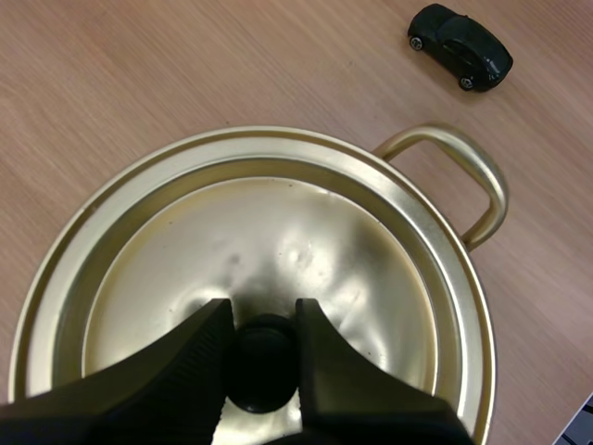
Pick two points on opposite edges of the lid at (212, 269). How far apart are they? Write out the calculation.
Physical size ≈ 16.4 cm
Edge pixels: (48, 254), (483, 294)
Size in the image = √((483 - 48)² + (294 - 254)²) = 437 px
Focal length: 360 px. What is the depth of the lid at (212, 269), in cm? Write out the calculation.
Distance from the camera = focal length × physical size / size in the image = 360 × 16.4 / 437 = 13.5 cm
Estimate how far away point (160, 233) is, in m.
0.14
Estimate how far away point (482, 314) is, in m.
0.14
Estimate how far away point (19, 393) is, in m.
0.13
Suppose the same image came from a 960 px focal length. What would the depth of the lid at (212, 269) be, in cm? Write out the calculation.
Distance from the camera = focal length × physical size / size in the image = 960 × 16.4 / 437 = 36.0 cm
